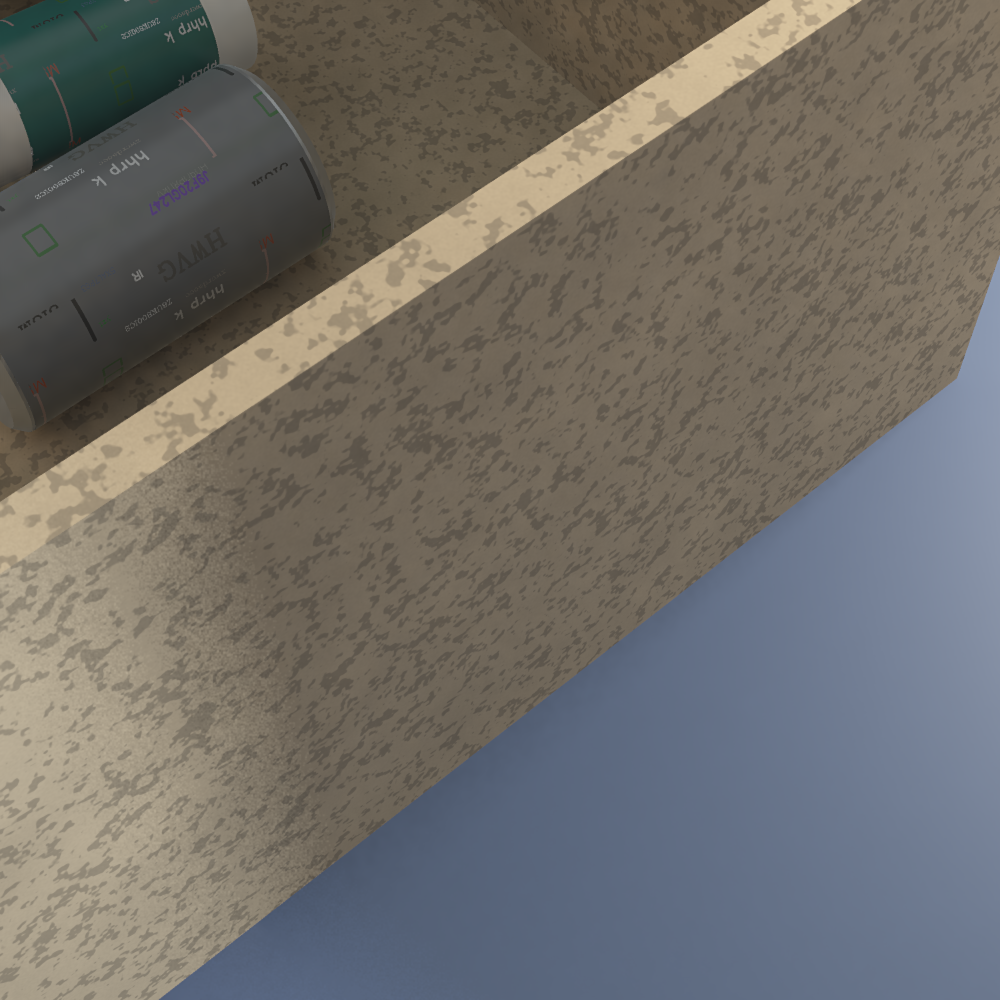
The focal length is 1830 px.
point column 181, row 13 distance to camera: 578 mm
point column 12, row 8 distance to camera: 676 mm
point column 350, row 391 distance to camera: 341 mm
point column 615, row 829 distance to camera: 512 mm
point column 393, row 274 distance to camera: 336 mm
point column 737, row 512 distance to camera: 534 mm
